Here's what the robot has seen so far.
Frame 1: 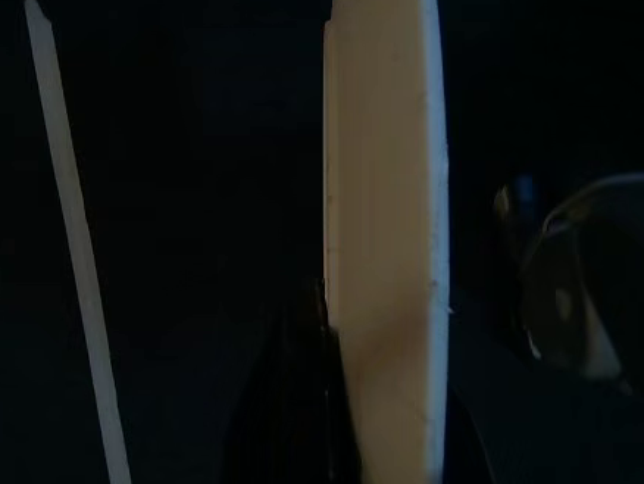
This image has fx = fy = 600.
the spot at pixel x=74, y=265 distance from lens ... 30.3 inches.
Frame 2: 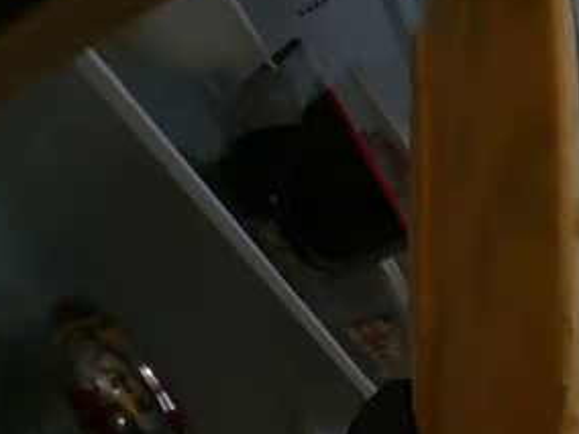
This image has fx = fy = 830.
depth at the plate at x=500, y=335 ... 2.4 inches.
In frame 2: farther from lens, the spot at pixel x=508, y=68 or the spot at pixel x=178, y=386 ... The spot at pixel x=178, y=386.
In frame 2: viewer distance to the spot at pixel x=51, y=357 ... 22.0 inches.
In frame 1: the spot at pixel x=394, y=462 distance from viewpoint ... 2.6 inches.
